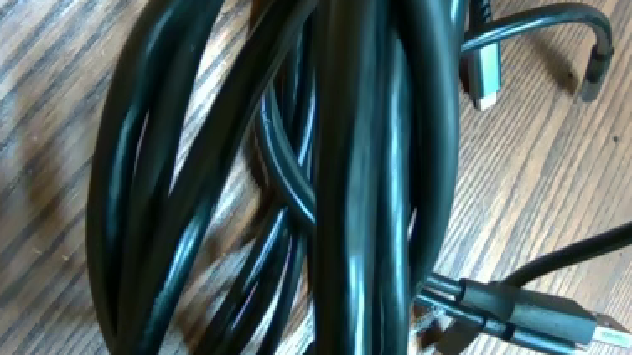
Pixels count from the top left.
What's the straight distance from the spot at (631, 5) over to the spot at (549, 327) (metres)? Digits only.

0.155

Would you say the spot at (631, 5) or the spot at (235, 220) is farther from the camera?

spot at (631, 5)

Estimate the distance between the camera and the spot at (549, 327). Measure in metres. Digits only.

0.137

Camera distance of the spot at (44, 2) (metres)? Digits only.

0.111

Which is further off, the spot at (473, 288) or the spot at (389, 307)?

spot at (473, 288)

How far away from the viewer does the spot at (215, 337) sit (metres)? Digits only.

0.142

